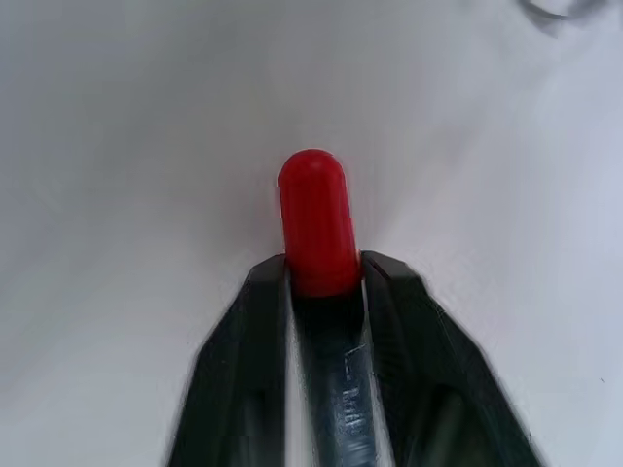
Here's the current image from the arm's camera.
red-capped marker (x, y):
(316, 220)
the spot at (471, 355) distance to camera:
6.4 cm.
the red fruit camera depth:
Not in the image.
